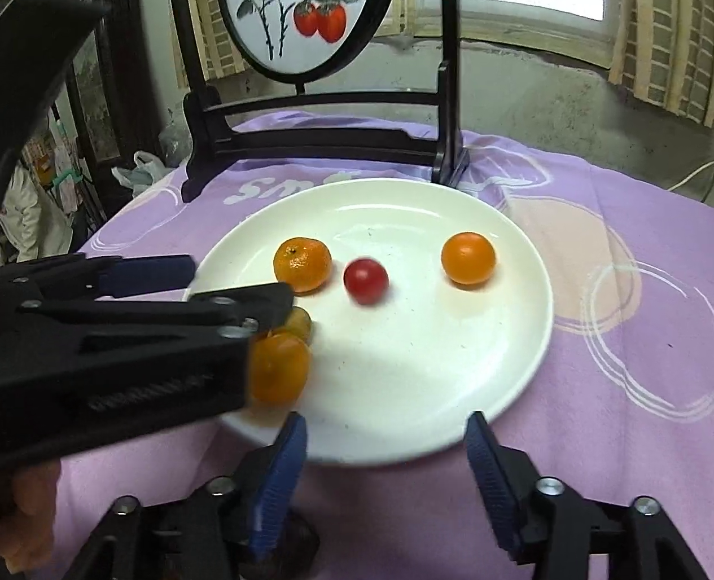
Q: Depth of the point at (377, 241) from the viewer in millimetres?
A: Around 292mm
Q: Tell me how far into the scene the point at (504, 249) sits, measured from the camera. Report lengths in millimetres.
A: Around 244mm
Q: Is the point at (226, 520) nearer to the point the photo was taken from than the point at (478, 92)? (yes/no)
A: Yes
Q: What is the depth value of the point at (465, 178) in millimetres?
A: Around 368mm
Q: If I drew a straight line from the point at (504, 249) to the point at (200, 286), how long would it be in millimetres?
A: Around 231mm
